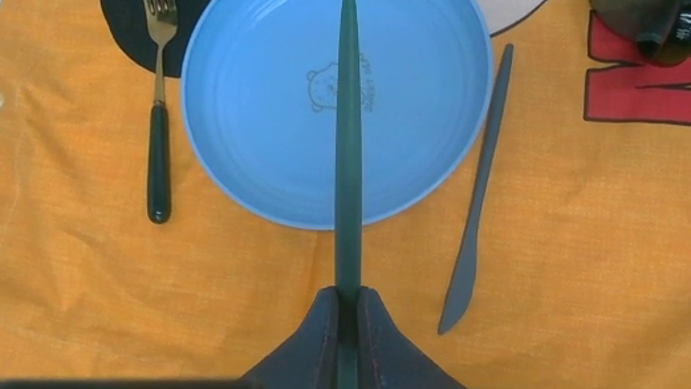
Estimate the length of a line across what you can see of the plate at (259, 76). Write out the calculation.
True size ≈ 19.7 cm
Edges: (182, 80), (491, 80)
Size in the image = 491 - 182 = 309 px
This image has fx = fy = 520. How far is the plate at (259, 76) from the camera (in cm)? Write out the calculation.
Distance from the camera = focal length × true size / size in the image = 520 × 19.7 / 309 = 33.2 cm
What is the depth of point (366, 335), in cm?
10.5
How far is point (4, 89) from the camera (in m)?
0.371
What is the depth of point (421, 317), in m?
0.315
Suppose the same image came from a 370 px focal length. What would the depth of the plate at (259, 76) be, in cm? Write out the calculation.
Distance from the camera = focal length × true size / size in the image = 370 × 19.7 / 309 = 23.6 cm
